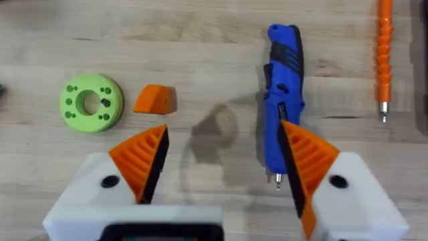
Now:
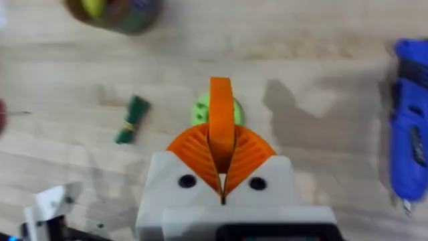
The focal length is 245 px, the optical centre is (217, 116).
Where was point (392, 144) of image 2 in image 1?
[266, 122]
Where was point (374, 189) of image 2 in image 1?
[255, 169]
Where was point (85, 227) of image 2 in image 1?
out of view
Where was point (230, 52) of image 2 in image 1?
[110, 29]
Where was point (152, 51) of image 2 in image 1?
[10, 22]
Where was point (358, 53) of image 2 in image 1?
[237, 37]
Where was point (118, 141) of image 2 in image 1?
out of view
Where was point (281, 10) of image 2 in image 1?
out of view
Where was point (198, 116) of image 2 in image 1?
[67, 100]
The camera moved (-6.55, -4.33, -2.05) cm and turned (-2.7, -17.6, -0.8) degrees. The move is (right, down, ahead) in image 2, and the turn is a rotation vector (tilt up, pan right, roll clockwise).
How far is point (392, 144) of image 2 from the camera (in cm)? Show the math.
Same point in image 1: (266, 122)
Lens distortion: small
Without the rotation = (266, 122) rotated by (2.7, 17.6, 0.8) degrees = (352, 112)
Parallax in x = 352 - 392 = -40 px
Pixels from centre = 352 - 217 = 135 px
Depth = (focal length * move right - pixels from centre * move ahead) / parallax = (245 * (-6.55) - 135 * (-2.05)) / (-40) = (-1604.75 - (-276.75)) / (-40) = -1328 / (-40) = 33.2 cm
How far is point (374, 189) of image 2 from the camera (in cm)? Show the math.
Same point in image 1: (255, 169)
Lens distortion: small
Without the rotation = (255, 169) rotated by (2.7, 17.6, 0.8) degrees = (337, 163)
Parallax in x = 337 - 374 = -37 px
Pixels from centre = 337 - 217 = 120 px
Depth = (focal length * move right - pixels from centre * move ahead) / parallax = (245 * (-6.55) - 120 * (-2.05)) / (-37) = (-1604.75 - (-246)) / (-37) = -1358.75 / (-37) = 36.7 cm
